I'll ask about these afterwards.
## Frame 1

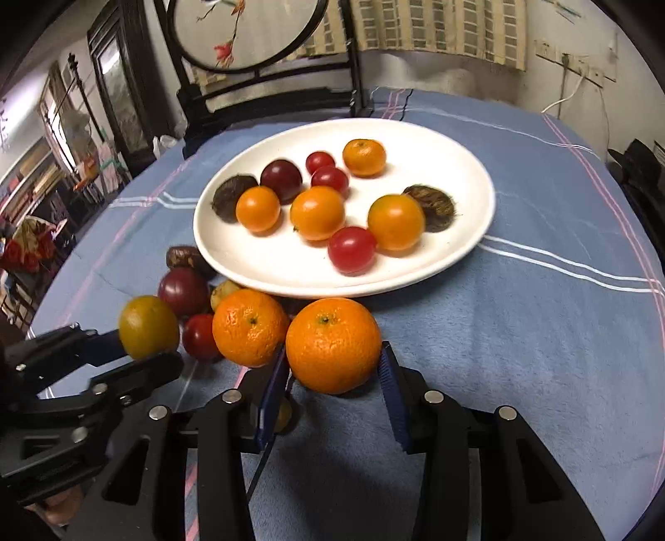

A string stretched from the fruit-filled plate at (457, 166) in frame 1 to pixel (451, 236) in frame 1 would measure 8.9 cm.
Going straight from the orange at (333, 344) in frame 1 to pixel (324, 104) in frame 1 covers 39.2 cm.
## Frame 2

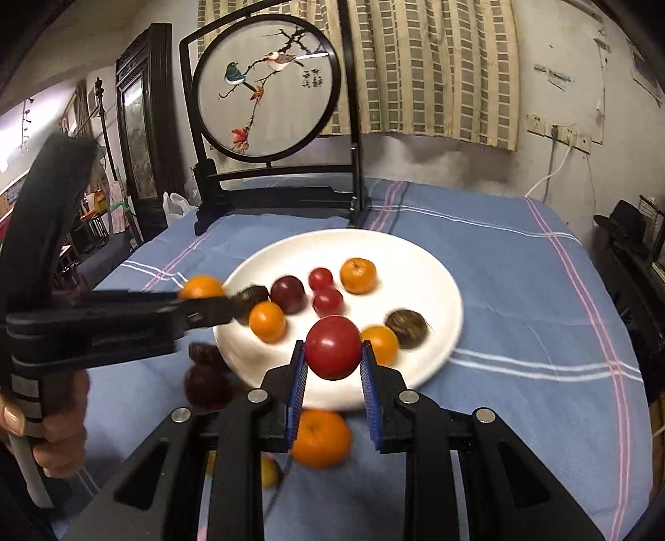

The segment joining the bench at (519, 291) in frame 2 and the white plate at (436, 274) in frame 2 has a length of 12.8 cm.
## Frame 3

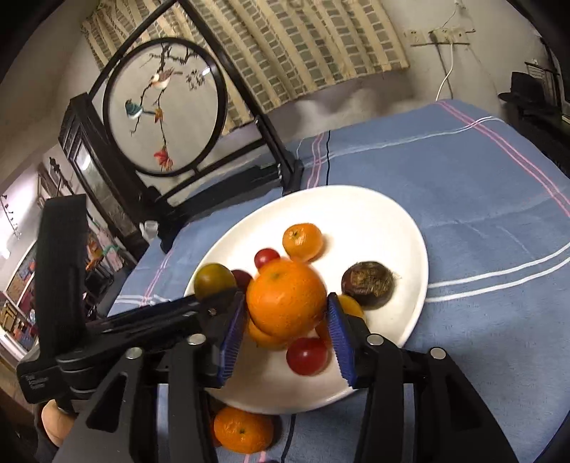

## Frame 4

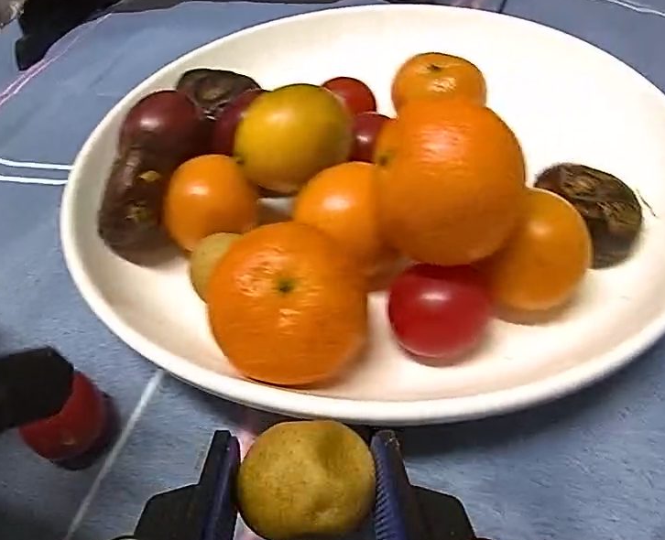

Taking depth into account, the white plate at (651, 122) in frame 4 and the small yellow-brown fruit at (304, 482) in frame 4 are 20.9 cm apart.
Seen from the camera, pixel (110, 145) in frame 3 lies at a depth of 34.7 cm.
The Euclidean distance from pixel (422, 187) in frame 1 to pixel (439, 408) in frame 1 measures 15.8 cm.
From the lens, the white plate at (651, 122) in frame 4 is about 21.1 cm away.
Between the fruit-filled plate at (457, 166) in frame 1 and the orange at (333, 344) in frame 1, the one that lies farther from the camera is the fruit-filled plate.
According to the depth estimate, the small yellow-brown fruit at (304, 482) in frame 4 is 10.1 cm from the camera.
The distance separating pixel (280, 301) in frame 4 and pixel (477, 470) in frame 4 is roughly 7.1 cm.
